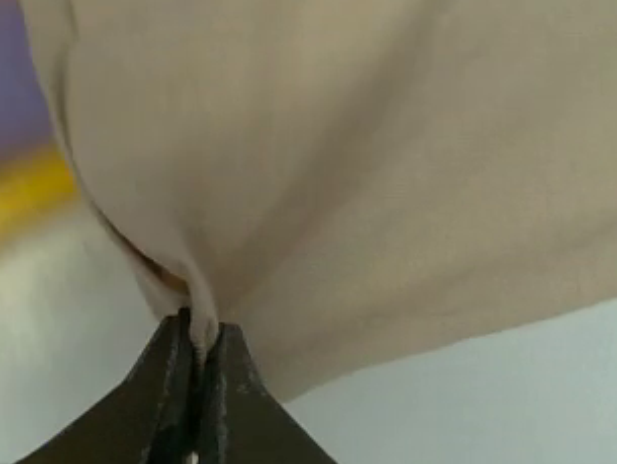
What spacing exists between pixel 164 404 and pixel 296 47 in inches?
6.93

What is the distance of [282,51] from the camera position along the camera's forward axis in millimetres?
253

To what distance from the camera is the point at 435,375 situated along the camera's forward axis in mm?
334

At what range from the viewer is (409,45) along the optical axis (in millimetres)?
269

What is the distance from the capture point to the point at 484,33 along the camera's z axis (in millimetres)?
280

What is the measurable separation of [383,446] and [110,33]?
19.6cm

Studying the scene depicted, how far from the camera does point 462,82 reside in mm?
274

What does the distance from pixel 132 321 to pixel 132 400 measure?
204 mm

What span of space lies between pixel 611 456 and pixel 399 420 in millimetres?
101

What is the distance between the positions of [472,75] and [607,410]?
0.556 feet

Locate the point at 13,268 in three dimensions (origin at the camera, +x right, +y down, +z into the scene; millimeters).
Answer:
(-110, 14, 286)

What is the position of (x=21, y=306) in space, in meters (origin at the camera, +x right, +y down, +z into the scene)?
(-0.107, 0.028, 0.287)

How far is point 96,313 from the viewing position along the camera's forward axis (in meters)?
0.295

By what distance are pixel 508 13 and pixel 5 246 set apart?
7.86 inches

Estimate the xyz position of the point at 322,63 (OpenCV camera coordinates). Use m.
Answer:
(0.004, -0.054, 0.256)

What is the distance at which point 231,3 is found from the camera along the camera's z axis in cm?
25.2

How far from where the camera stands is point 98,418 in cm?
9.3

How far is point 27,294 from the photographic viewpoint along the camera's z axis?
288 millimetres
